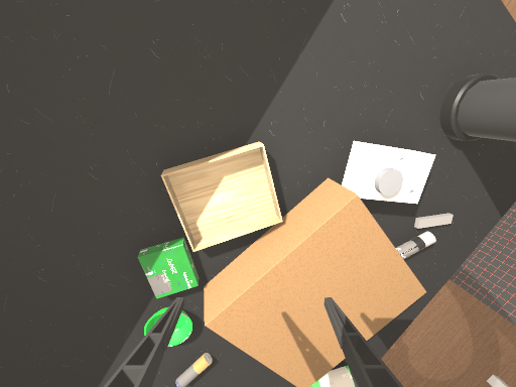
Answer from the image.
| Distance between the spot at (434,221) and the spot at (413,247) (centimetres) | 6 cm |
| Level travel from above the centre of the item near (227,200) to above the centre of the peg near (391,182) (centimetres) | 21 cm |
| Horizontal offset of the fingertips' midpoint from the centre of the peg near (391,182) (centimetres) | 21 cm |
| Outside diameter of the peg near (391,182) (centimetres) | 4 cm |
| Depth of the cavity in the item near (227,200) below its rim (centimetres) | 2 cm |
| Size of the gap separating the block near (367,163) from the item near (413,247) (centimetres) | 9 cm |
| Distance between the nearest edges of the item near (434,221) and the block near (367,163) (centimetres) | 6 cm |
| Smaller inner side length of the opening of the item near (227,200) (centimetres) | 10 cm |
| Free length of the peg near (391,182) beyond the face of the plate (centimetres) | 1 cm |
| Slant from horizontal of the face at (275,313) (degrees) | 0 degrees |
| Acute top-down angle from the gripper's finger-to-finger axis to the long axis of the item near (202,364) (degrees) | 43 degrees |
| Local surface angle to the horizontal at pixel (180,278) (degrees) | 0 degrees |
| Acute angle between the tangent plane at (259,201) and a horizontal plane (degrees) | 0 degrees |
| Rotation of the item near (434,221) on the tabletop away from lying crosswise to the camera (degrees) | 2 degrees |
